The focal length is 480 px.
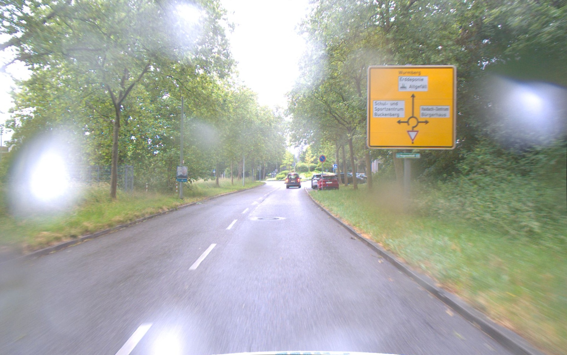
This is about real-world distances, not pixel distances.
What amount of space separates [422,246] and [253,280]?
319 cm

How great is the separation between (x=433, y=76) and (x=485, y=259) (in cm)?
888

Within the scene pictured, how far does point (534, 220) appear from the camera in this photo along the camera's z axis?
954 centimetres

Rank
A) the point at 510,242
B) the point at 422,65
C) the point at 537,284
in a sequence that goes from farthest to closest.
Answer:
1. the point at 422,65
2. the point at 510,242
3. the point at 537,284

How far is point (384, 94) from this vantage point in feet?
49.9

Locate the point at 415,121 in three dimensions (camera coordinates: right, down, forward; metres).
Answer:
(4.05, -1.60, 15.10)

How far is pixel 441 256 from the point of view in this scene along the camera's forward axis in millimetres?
7369

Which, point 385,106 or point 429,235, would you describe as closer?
point 429,235

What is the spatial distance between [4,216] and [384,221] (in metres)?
10.9

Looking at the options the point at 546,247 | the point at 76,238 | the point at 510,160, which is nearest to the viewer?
the point at 546,247

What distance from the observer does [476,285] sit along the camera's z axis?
5622 millimetres

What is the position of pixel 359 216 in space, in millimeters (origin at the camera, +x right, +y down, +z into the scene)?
(2227, 1226, 14802)

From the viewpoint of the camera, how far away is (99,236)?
499 inches

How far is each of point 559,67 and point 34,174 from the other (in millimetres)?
64475

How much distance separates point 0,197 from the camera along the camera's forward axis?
15190mm

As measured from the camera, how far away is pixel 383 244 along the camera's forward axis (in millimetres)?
9931

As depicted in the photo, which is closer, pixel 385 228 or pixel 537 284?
pixel 537 284

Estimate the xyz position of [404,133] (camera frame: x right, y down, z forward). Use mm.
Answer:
(3708, -1233, 15147)

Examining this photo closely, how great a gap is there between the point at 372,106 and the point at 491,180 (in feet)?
14.7

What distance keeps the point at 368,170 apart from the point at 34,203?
11380 mm

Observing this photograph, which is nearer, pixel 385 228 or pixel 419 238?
pixel 419 238

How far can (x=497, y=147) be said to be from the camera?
18.0 meters

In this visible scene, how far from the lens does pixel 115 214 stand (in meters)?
15.5
